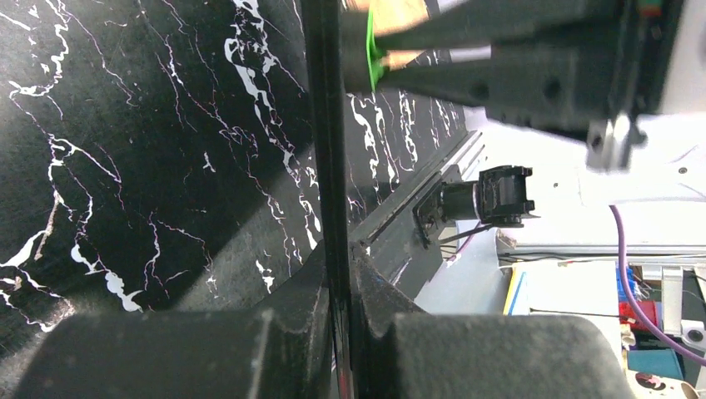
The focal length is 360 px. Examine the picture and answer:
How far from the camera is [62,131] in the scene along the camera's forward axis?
196 mm

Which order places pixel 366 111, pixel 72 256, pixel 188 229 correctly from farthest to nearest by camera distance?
pixel 366 111 → pixel 188 229 → pixel 72 256

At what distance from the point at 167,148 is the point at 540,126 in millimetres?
223

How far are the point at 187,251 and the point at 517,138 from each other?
73.2 cm

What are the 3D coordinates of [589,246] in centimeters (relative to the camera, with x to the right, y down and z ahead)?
(53.9, 9.7, 79.2)

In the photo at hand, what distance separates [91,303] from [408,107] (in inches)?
18.03

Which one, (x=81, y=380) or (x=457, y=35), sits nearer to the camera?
(x=81, y=380)

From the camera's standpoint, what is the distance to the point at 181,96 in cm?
25.3

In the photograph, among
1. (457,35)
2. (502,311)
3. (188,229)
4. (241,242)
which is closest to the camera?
(457,35)

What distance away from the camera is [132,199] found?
0.730ft

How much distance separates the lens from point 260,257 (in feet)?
0.977

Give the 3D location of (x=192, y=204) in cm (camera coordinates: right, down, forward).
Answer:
(-10.9, 0.1, 25.4)

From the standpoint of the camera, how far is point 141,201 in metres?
0.227

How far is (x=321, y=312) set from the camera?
0.076m

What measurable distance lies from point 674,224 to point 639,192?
0.405 meters

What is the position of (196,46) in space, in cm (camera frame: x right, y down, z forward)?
(-11.1, -11.7, 26.5)

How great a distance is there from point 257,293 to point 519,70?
0.245 m

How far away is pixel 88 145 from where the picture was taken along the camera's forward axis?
0.205 m

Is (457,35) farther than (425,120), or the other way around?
(425,120)

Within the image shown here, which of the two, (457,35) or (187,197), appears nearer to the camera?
(457,35)

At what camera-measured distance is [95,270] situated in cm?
20.3

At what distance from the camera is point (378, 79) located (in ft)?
0.548

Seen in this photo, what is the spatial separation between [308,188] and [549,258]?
0.718 meters
